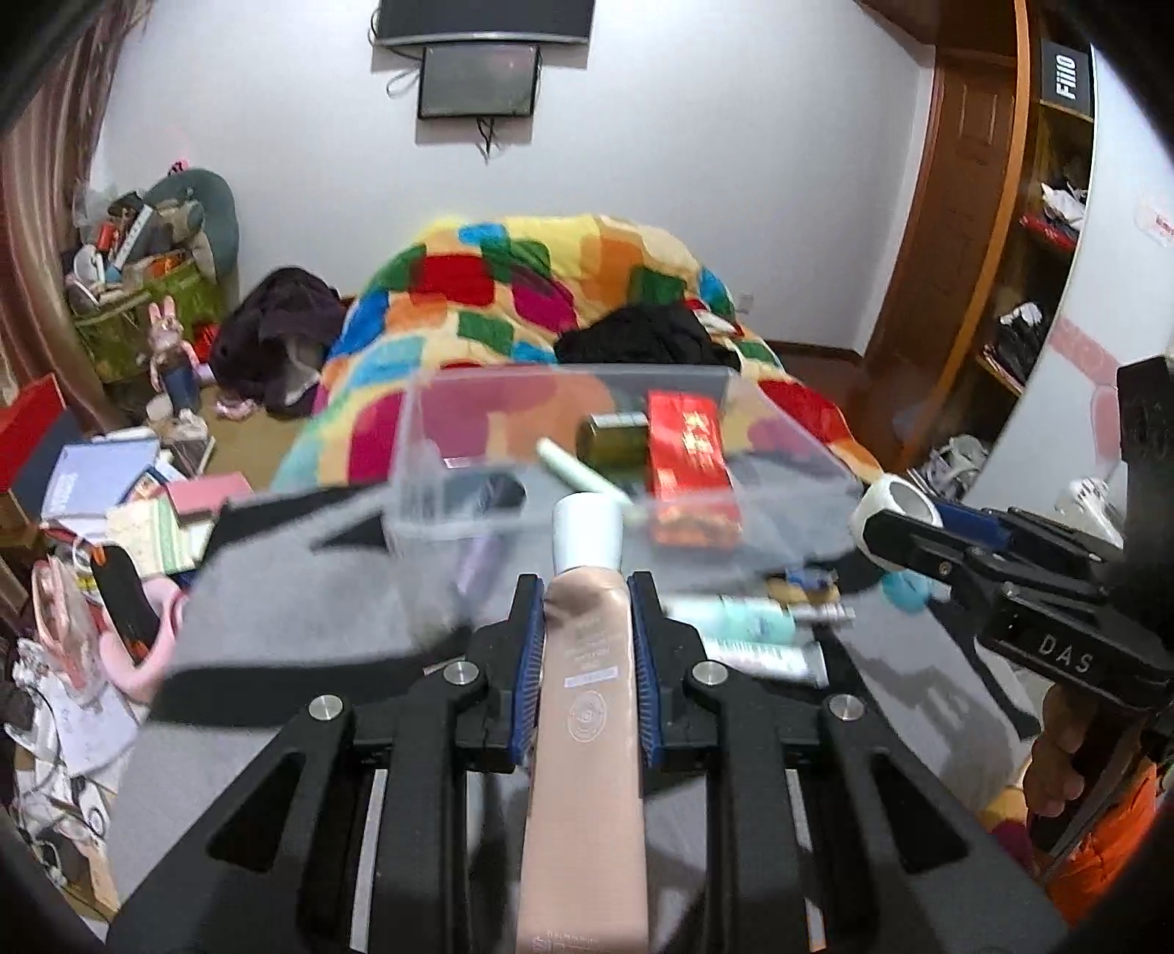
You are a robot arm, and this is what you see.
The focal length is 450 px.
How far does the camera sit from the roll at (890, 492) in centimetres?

15.7 cm.

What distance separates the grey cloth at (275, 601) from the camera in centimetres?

20.4 cm or so.

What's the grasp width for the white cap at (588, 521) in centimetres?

Around 2.0 cm, I'd say.

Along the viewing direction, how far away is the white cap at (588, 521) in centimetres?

About 12.8 cm.

